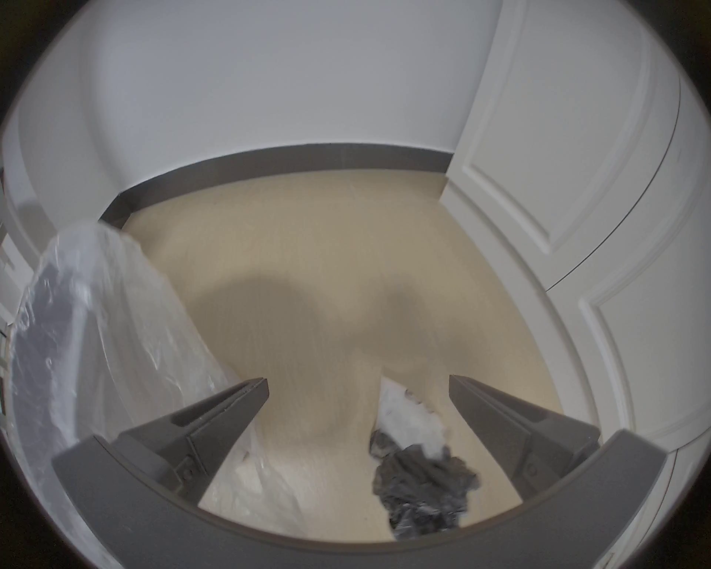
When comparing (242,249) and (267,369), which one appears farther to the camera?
(242,249)

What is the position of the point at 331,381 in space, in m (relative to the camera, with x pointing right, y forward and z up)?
(-0.035, 0.251, -0.135)

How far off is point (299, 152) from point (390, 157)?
30.7cm

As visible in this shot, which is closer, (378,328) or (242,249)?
(378,328)

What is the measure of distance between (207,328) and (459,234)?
59.8 centimetres

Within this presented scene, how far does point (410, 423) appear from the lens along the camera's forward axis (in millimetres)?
173

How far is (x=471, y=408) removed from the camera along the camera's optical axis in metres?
0.069

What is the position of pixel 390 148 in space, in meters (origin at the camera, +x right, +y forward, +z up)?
(0.115, 0.557, 0.461)

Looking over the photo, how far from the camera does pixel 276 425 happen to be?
209mm

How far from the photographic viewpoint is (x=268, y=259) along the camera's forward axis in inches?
13.87

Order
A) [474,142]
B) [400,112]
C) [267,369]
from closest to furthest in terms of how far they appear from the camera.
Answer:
[267,369], [474,142], [400,112]

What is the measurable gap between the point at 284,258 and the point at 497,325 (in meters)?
0.443

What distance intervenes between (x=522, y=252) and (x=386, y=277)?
0.942ft

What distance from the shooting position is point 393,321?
1.021ft

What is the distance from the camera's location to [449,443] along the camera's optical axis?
21.0cm

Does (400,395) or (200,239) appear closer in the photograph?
(400,395)

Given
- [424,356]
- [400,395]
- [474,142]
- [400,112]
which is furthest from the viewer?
[400,112]

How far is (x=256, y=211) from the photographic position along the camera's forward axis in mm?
430

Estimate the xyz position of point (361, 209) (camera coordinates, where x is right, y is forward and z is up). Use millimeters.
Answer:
(14, 469, 193)

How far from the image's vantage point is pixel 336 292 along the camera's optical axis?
1.086ft

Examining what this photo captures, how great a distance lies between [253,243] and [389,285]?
0.960ft

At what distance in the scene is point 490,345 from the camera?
0.986 ft

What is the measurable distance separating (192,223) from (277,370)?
0.449 m
